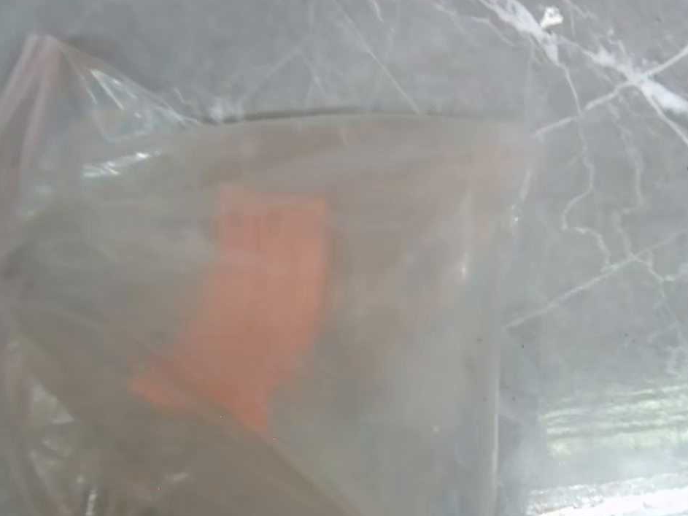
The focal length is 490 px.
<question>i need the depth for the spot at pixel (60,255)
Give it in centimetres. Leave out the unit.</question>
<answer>17.2</answer>
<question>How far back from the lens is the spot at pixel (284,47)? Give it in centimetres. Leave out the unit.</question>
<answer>16.9</answer>
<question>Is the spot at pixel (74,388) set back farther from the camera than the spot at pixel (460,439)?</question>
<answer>Yes</answer>
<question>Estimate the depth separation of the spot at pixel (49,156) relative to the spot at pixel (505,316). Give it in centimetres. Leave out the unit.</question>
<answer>3.3</answer>
